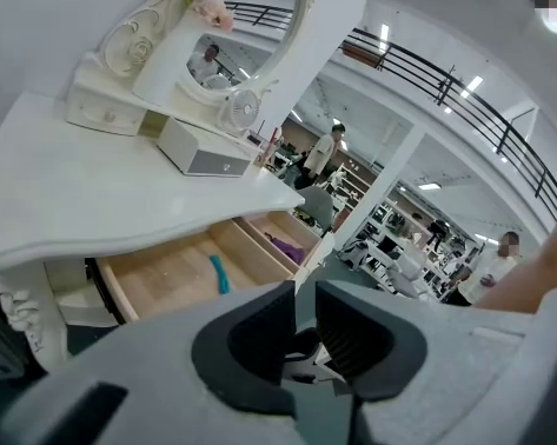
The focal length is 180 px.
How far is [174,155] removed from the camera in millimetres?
375

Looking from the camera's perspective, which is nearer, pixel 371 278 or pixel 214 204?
pixel 214 204

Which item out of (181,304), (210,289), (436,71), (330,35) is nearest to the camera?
(181,304)

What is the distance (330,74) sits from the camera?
2.456m

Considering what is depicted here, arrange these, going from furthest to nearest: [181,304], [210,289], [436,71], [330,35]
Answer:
1. [436,71]
2. [330,35]
3. [210,289]
4. [181,304]

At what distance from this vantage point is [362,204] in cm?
270.9

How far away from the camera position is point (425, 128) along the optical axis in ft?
6.618

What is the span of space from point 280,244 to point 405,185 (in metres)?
4.680

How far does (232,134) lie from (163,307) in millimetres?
591

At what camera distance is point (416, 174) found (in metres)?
3.636

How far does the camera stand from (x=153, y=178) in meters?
0.303

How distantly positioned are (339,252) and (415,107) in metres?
2.806

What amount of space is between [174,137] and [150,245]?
0.281 m

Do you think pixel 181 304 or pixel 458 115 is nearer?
pixel 181 304

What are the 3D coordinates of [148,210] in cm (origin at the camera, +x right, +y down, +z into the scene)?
(-19.3, -1.3, 24.1)

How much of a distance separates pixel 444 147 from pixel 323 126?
313.9 centimetres

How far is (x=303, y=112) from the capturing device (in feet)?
14.152

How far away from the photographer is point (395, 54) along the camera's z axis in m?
1.981

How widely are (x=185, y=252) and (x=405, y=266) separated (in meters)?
2.968

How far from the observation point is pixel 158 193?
0.282m

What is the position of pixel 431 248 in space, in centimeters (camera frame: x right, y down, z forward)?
(249.6, 53.0, 232.2)

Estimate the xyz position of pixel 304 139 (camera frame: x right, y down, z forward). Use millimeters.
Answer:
(685, -2312, 4556)

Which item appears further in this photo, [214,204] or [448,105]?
[448,105]
